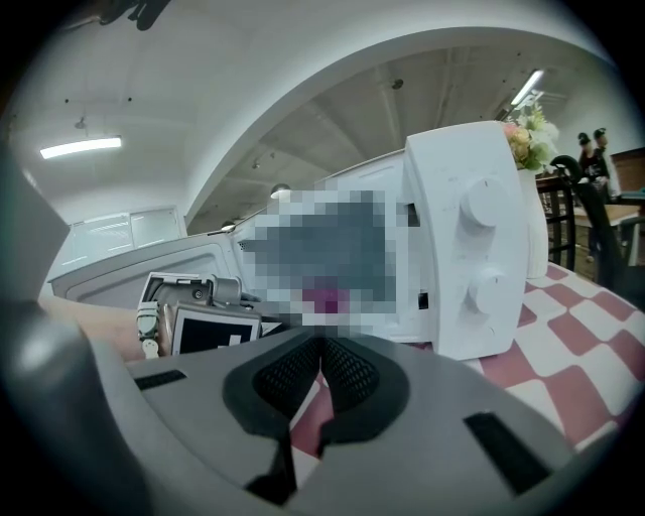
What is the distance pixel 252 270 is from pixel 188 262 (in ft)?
0.415

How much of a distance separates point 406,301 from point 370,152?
473.5 cm

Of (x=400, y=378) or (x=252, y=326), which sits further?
(x=252, y=326)

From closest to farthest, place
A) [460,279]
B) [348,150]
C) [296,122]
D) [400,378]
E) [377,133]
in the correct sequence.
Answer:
[400,378] → [460,279] → [296,122] → [377,133] → [348,150]

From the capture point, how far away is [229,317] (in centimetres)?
8.5

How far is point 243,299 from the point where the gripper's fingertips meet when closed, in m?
0.108

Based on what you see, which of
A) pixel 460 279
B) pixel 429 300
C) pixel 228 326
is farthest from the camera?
pixel 429 300

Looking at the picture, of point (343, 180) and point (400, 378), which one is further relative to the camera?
point (343, 180)

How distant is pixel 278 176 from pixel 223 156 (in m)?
2.819

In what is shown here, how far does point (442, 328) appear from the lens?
129 mm

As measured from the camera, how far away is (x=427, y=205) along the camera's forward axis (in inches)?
4.47

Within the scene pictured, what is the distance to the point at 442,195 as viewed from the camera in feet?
0.341

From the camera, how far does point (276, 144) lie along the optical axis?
2.786 m

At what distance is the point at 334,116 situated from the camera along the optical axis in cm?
232.1

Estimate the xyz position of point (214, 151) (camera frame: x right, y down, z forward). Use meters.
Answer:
(-1.449, -1.369, 1.504)

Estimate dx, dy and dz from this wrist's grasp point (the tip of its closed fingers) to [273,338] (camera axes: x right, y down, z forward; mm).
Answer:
(-25, -2, -21)

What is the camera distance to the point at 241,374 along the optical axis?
49 millimetres

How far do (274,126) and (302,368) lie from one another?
70.37 inches

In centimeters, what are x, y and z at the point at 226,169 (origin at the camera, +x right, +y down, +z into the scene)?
(-126.3, -110.7, 160.3)

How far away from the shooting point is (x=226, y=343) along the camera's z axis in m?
0.081

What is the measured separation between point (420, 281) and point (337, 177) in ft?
0.512

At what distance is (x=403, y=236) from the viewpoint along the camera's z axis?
15.6 cm

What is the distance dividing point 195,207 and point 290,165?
2.512 metres

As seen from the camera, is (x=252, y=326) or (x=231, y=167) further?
(x=231, y=167)

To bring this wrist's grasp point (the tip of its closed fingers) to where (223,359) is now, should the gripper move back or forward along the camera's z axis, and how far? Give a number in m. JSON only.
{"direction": "back", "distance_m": 0.050}

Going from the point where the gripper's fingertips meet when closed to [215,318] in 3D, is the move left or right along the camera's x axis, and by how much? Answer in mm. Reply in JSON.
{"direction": "left", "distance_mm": 61}

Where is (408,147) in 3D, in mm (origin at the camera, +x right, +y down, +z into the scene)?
(77, -100, 112)
